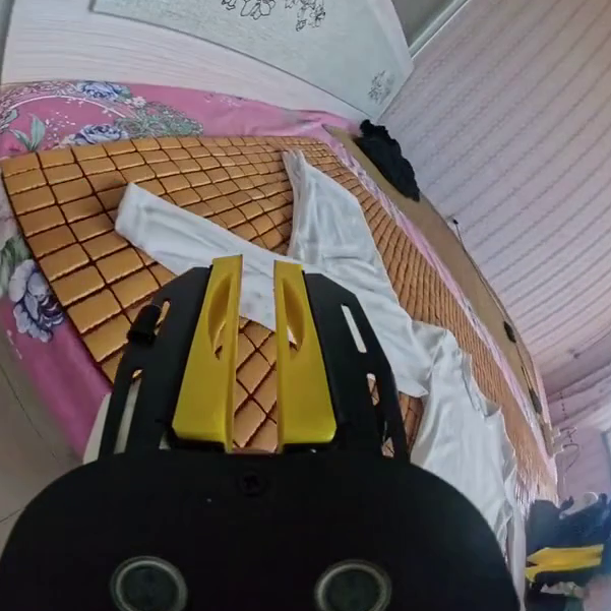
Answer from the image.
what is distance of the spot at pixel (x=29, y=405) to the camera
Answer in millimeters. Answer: The depth is 180 mm.
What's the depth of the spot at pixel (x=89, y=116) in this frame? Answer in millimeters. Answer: Estimated at 306 mm.
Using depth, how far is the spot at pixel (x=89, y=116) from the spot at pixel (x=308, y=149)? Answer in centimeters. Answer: About 68.1 cm.
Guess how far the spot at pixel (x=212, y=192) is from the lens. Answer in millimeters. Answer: Close to 420 mm.
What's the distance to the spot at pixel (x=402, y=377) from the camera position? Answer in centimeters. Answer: Approximately 51.3 cm.
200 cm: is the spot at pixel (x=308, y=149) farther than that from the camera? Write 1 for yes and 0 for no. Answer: 0
